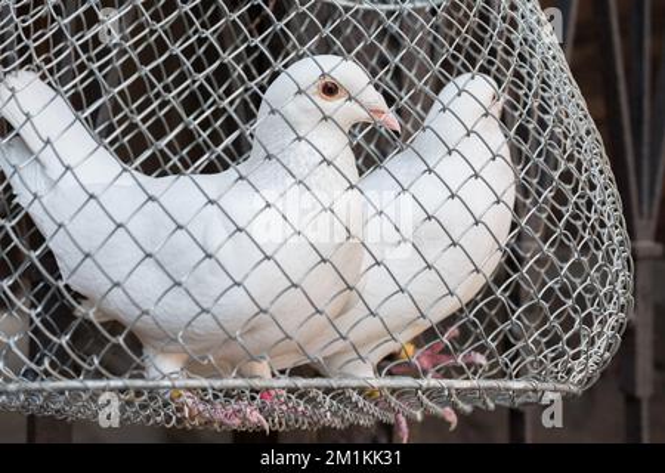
the perched bird at (429, 231) depth (from camera) (centimetres)	107.0
camera-to-pixel (18, 150) distance (centimetres)	103.4
estimated depth of pixel (605, 259) (centimetres)	106.6
Euclidean the perched bird at (429, 231)–pixel (605, 259) (centimetres)	8.6
